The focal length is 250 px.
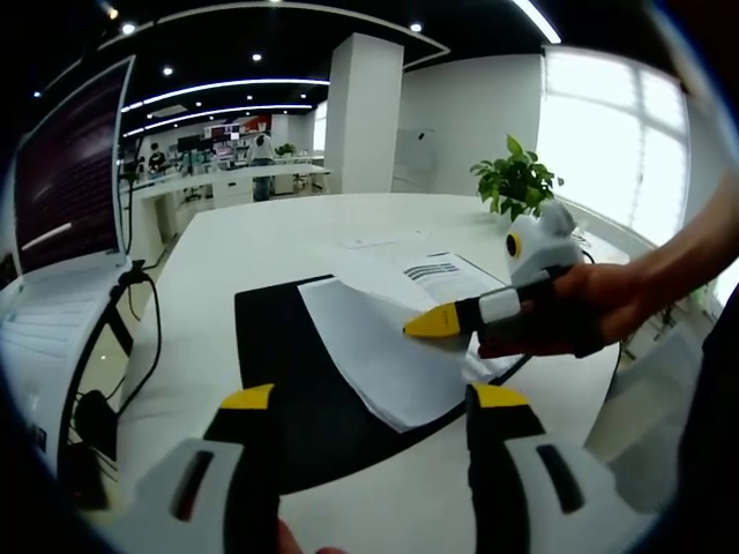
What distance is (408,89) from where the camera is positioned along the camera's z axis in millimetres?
3030

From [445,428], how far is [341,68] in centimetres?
342.0

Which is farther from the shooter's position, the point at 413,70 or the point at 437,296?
the point at 413,70

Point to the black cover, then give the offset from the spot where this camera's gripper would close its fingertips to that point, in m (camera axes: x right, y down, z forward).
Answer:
[277, 371], offset (-0.111, 0.048, 0.132)

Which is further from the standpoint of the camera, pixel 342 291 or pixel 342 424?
pixel 342 291

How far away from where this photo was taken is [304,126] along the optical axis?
6367mm

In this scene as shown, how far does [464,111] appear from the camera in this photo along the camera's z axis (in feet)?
7.803

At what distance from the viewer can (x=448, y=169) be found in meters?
2.837

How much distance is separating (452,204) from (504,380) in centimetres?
104.7

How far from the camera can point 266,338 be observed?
28.9cm

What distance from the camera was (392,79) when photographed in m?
2.302

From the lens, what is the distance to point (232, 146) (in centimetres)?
374.8

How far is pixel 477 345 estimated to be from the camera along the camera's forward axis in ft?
0.956

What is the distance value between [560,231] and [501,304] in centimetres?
9.8

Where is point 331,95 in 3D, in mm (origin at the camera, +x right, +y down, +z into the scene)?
(-528, -2373, 2496)

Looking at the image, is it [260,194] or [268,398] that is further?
[260,194]

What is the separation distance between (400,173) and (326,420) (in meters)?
3.864

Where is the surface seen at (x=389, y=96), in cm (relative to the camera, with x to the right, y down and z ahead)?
(21.5, -226.5, 243.3)
